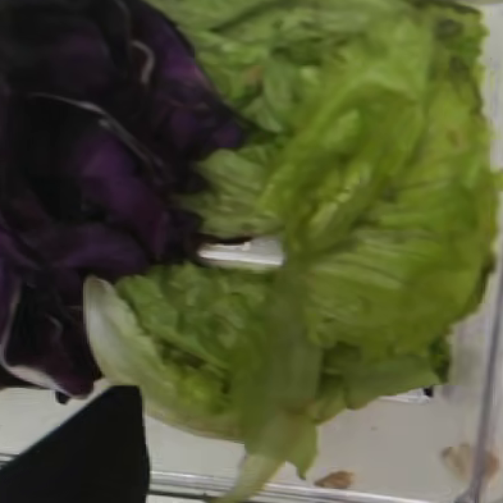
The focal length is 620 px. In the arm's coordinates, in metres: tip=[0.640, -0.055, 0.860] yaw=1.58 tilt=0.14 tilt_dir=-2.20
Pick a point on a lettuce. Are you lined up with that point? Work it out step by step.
Lettuce: pixel (339, 220)
Going straight down, the gripper lands at: (348, 334)
Offset right in the picture ≈ -0.004 m
Offset up in the picture ≈ 0.029 m
Picture right, in the arm's axes = (cos(yaw), sin(yaw)) = (cos(1.58), sin(1.58)) = (-0.009, 1.000)
Picture up, in the arm's axes = (-sin(yaw), cos(yaw)) = (-1.000, -0.009)
Move = offset right * picture right + offset up * picture up = -0.004 * (-0.009, 1.000) + 0.029 * (-1.000, -0.009) = (-0.029, -0.004) m
Goal = tip + move = (0.640, -0.055) + (-0.029, -0.004) = (0.611, -0.059) m
Length of the move = sqrt((-0.029)^2 + (-0.004)^2) = 0.029 m
Lined up (within 0.02 m)? 0.029 >= 0.02, so no
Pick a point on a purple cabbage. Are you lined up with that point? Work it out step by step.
Purple cabbage: pixel (33, 168)
Going straight down, the gripper lands at: (348, 334)
Offset right in the picture ≈ -0.083 m
Offset up in the picture ≈ 0.042 m
Picture right, in the arm's axes = (cos(yaw), sin(yaw)) = (cos(1.58), sin(1.58)) = (-0.009, 1.000)
Picture up, in the arm's axes = (-sin(yaw), cos(yaw)) = (-1.000, -0.009)
Move = offset right * picture right + offset up * picture up = -0.083 * (-0.009, 1.000) + 0.042 * (-1.000, -0.009) = (-0.041, -0.083) m
Goal = tip + move = (0.640, -0.055) + (-0.041, -0.083) = (0.599, -0.138) m
Length of the move = sqrt((-0.041)^2 + (-0.083)^2) = 0.093 m
Lined up (within 0.02 m)? 0.093 >= 0.02, so no
